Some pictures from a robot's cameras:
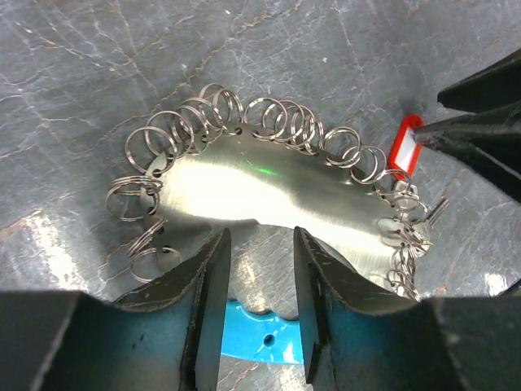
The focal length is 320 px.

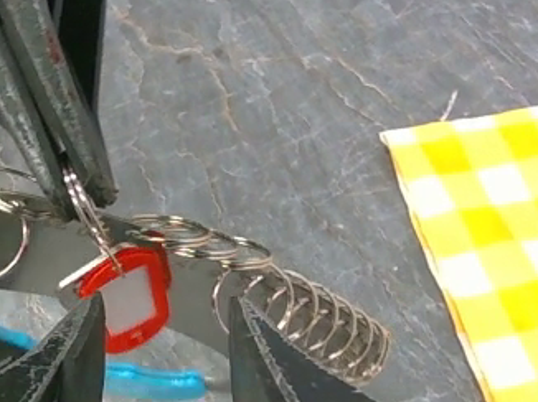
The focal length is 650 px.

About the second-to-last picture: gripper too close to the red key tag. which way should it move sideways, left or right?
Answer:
left
